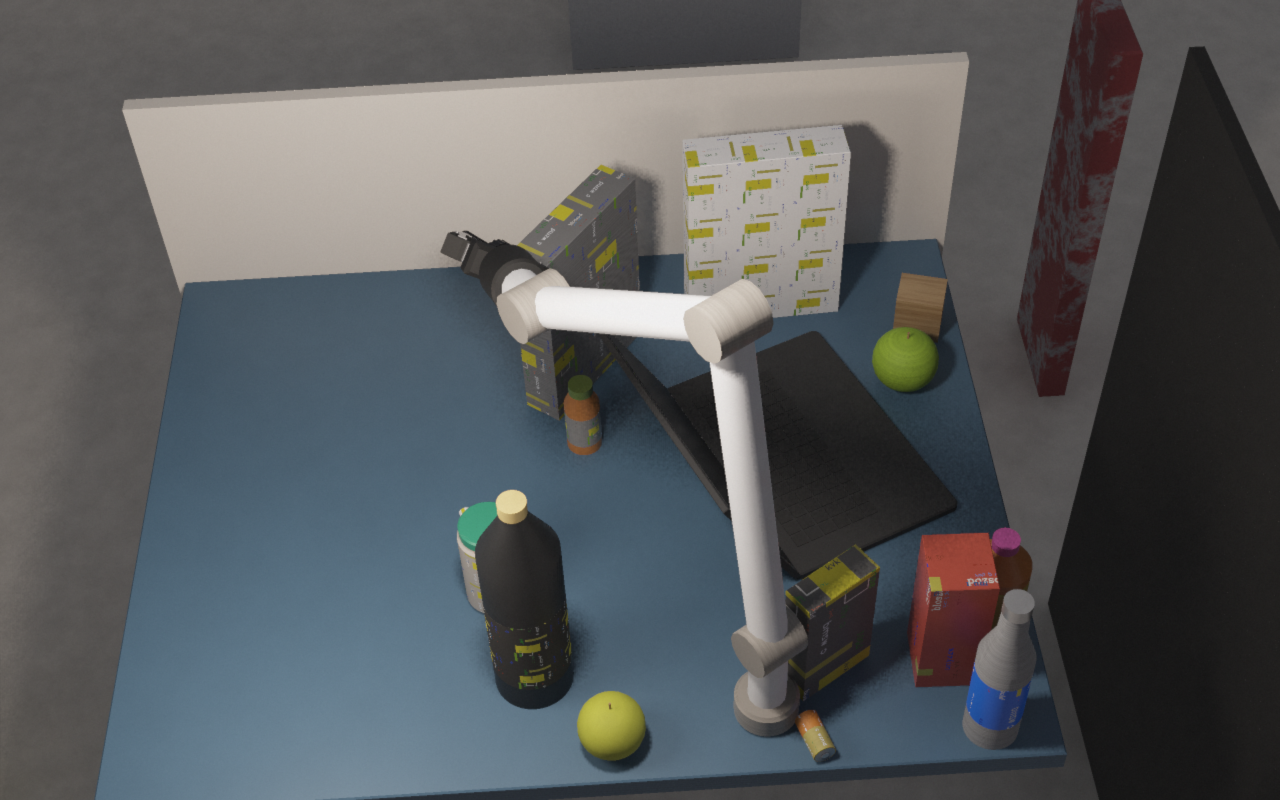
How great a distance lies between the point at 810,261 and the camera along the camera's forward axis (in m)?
2.22

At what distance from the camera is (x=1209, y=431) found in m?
2.20

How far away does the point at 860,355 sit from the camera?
2.24m

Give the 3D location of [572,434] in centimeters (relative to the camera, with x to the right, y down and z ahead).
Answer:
(-8.3, 4.2, 211.7)

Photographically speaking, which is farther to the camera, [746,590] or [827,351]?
[827,351]

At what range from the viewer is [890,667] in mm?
1920

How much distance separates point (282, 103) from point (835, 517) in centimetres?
85.8

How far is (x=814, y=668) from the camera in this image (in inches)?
73.14

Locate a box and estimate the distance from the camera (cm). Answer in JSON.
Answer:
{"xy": [767, 215], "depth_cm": 215.4}

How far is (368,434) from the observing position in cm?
217.4

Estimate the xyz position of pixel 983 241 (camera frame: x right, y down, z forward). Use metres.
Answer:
(0.746, -0.344, 3.737)

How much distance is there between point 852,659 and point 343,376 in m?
0.78

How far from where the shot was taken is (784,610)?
1.75 m

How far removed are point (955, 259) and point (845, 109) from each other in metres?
1.55

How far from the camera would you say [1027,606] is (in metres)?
1.69

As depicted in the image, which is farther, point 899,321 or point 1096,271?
point 1096,271

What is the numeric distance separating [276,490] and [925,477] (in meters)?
0.79
